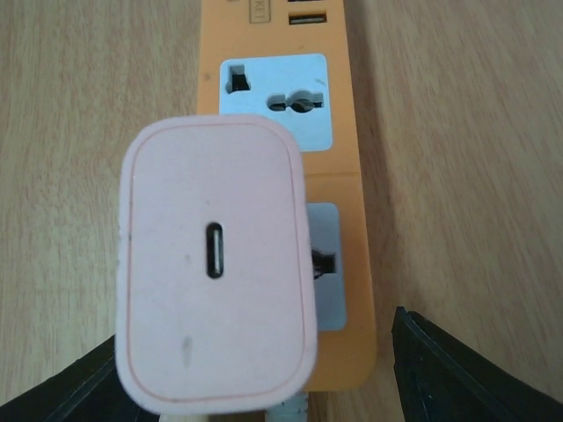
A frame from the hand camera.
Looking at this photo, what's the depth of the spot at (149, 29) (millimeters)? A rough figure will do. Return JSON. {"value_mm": 155}
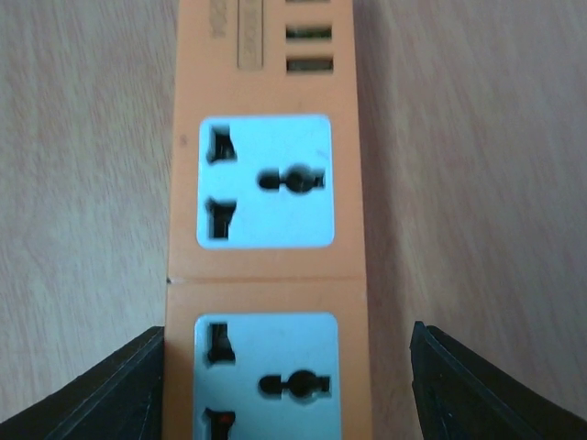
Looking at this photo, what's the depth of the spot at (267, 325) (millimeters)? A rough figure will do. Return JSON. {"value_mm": 85}
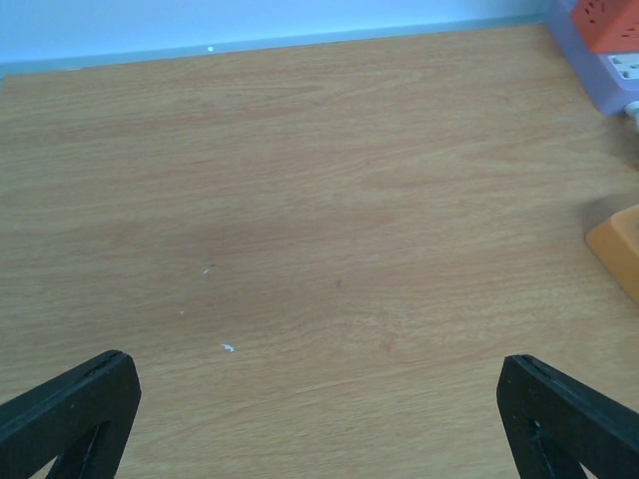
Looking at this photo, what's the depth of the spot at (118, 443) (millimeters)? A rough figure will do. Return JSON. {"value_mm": 86}
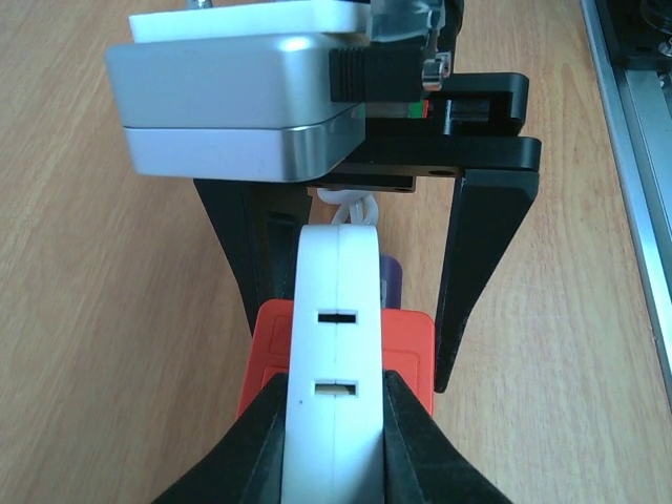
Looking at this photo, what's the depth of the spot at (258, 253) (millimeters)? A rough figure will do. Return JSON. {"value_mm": 144}
